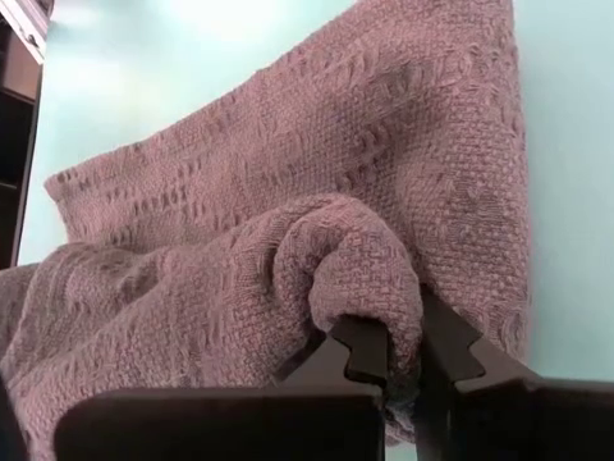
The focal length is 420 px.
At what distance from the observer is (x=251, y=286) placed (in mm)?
121

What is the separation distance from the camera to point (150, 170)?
21.6cm

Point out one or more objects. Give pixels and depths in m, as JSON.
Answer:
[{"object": "towel", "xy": [376, 301], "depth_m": 0.084}]

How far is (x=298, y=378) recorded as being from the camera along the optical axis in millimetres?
60

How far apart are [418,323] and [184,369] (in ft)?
0.287

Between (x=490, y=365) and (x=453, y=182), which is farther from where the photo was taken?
(x=453, y=182)

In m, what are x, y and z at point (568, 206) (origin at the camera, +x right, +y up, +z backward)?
(0.081, 0.007, -0.119)

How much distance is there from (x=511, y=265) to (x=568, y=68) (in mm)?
79

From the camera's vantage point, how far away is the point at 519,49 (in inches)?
5.52

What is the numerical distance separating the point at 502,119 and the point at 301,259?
6.5cm

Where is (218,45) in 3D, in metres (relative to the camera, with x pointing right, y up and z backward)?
(-0.051, 0.107, -0.244)

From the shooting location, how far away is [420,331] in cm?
7.8

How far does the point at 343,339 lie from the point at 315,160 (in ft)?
0.269

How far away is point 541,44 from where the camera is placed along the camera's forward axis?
0.136 meters

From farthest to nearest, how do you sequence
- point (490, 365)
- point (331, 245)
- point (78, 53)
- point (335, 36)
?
point (78, 53) → point (335, 36) → point (331, 245) → point (490, 365)

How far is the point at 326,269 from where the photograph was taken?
9.9cm

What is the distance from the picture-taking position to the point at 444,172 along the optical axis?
0.351 feet

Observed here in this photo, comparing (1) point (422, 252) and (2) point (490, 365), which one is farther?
(1) point (422, 252)
